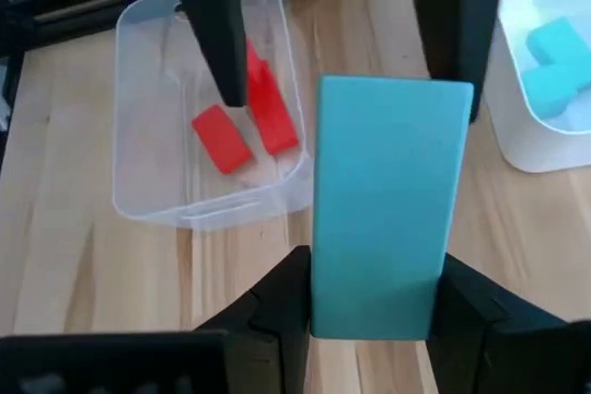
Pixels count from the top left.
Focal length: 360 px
> What's the actual width across the red block at [213, 125]?
(A) 33 mm
(B) 20 mm
(A) 33 mm
> For the small teal block at [548, 85] and the red block at [213, 125], whose distance to the camera is larger?
(A) the small teal block
(B) the red block
(B) the red block
